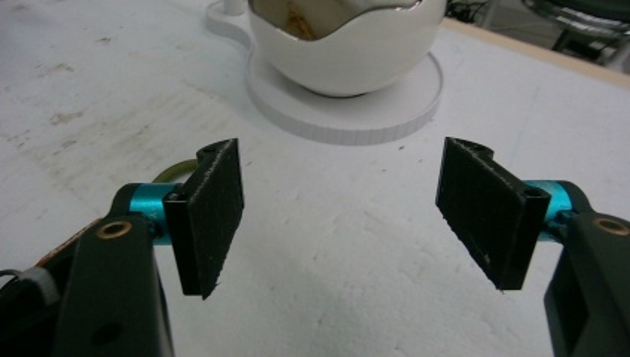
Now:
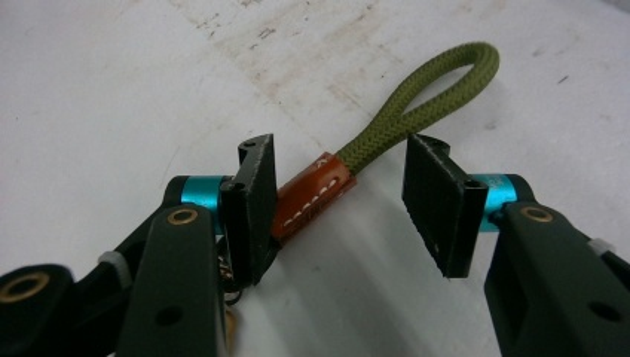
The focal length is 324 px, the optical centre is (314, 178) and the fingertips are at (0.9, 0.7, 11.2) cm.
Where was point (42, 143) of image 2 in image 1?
out of view
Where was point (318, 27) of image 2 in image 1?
[109, 139]
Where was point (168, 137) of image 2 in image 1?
out of view
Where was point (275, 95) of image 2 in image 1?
[69, 185]
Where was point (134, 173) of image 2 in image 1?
out of view
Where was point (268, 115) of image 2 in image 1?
[61, 198]
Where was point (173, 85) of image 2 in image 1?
out of view
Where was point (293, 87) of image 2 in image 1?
[84, 178]
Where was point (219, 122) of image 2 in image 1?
[17, 206]
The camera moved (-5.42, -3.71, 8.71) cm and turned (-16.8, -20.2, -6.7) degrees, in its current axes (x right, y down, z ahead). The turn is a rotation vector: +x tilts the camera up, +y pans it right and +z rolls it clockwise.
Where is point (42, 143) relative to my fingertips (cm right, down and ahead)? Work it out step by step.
Match in image 1: out of view, so can't triangulate
Depth ≈ 16.0 cm
Right of the camera ≈ -13.6 cm
Down from the camera ≈ -1.7 cm
From the fingertips = (right, down, depth) - fingertips = (-13.6, -1.7, 16.0) - (0.9, 0.7, 11.2) = (-14.5, -2.4, 4.8) cm
Is that point where the fingertips would close? no
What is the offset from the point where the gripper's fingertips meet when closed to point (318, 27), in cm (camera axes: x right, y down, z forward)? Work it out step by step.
Match in image 1: (109, 139)
Lens distortion: small
With the camera's turn undone = (109, 139) rotated by (16.8, 20.2, 6.7) degrees = (245, 32)
Shift in x = 245 - 318 = -73 px
Pixels from centre = 245 - 314 = -69 px
Depth = (focal length × move right - pixels from centre × move ahead) / shift = (324 × (-5.42) - (-69) × 8.71) / (-73) = (-1756.08 - (-600.99)) / (-73) = -1155.09 / (-73) = 15.8 cm
Right of the camera = (x - centre x) × depth / focal length = (318 - 314) × 15.8 / 324 = 0.2 cm
Down from the camera = (y - centre y) × depth / focal length = (27 - 178) × 15.8 / 324 = -7.4 cm
From the fingertips = (right, down, depth) - fingertips = (0.2, -7.4, 15.8) - (0.9, 0.7, 11.2) = (-0.7, -8.1, 4.6) cm
Is that point where the fingertips would close? no
